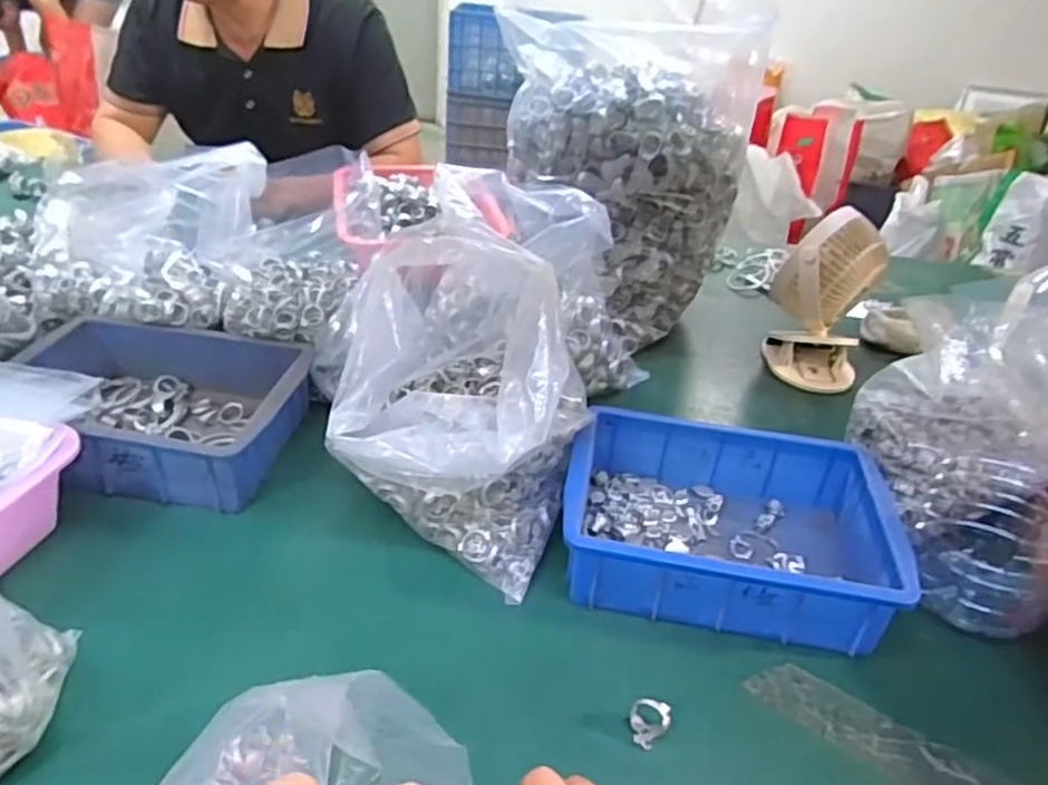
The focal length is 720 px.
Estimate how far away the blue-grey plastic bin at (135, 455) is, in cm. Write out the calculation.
Endpoints: (15, 360), (308, 403)
Physical size ≈ 26.7 cm
Size in the image = √((308 - 15)² + (403 - 360)²) = 296 px
Distance from the camera = focal length × physical size / size in the image = 720 × 26.7 / 296 = 64.9 cm
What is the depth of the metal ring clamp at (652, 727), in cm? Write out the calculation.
Endpoints: (649, 697), (649, 750)
Physical size ≈ 3.3 cm
Size in the image = 750 - 697 = 53 px
Distance from the camera = focal length × physical size / size in the image = 720 × 3.3 / 53 = 44.8 cm
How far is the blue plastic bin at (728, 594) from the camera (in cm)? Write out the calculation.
Endpoints: (563, 501), (916, 563)
Physical size ≈ 29.0 cm
Size in the image = √((916 - 563)² + (563 - 501)²) = 358 px
Distance from the camera = focal length × physical size / size in the image = 720 × 29.0 / 358 = 58.3 cm
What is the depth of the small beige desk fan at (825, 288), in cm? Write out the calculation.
Endpoints: (848, 205), (797, 388)
Physical size ≈ 21.7 cm
Size in the image = √((848 - 797)² + (388 - 205)²) = 190 px
Distance from the camera = focal length × physical size / size in the image = 720 × 21.7 / 190 = 82.2 cm
